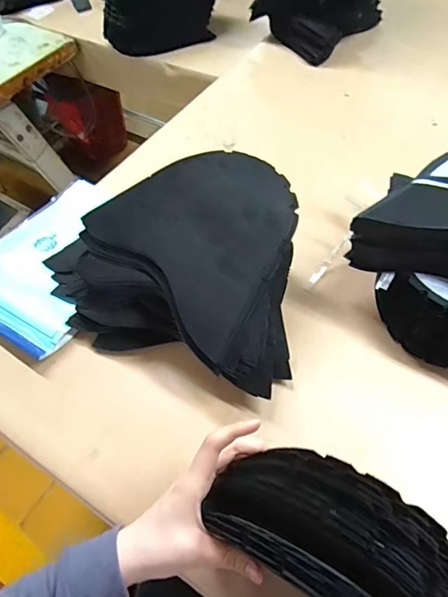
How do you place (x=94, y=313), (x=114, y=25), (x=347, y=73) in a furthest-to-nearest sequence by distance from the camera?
(x=114, y=25), (x=347, y=73), (x=94, y=313)

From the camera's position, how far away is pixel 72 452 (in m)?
0.504

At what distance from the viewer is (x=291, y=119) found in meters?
0.859

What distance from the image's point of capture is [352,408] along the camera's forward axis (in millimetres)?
525

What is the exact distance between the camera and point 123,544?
1.129ft

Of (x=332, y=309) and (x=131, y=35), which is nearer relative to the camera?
(x=332, y=309)

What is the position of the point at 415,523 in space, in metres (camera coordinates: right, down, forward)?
(0.112, 0.132, 0.251)

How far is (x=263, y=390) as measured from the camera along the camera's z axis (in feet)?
1.647

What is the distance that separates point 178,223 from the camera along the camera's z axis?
526 millimetres

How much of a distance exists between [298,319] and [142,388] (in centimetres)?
22.6

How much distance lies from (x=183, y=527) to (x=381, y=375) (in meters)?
0.323

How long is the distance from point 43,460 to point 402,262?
49.1 centimetres

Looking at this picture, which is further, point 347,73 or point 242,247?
point 347,73

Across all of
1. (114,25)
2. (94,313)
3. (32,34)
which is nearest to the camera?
(94,313)

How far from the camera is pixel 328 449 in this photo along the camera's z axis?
0.494m

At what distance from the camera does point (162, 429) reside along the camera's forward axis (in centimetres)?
51.3

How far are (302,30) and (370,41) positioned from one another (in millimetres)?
206

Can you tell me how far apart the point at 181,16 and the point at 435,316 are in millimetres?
958

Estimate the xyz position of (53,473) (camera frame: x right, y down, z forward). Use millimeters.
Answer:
(-197, 203, 495)

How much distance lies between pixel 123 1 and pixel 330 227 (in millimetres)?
765

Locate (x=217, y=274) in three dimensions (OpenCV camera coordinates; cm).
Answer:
(-0.7, -2.8, 50.4)

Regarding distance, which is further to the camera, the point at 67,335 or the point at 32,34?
the point at 32,34

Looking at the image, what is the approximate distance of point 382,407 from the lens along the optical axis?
0.522 meters
